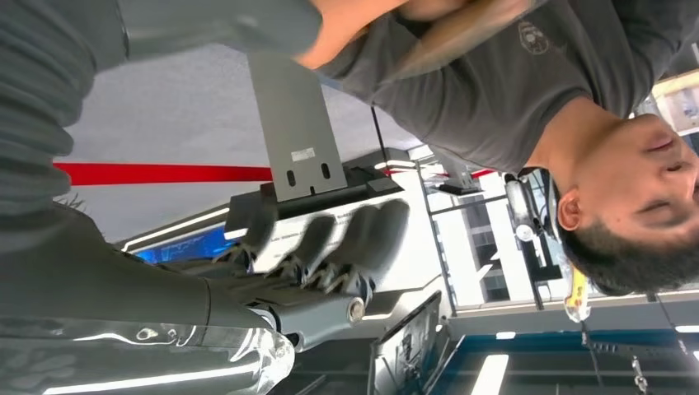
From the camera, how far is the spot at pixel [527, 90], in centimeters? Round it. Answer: Around 42 centimeters.
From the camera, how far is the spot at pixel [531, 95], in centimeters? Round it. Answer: Around 42 centimeters.
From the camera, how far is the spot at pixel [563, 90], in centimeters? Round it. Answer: Around 42 centimeters.
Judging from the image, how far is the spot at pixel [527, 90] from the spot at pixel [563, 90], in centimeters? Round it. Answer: Around 5 centimeters.
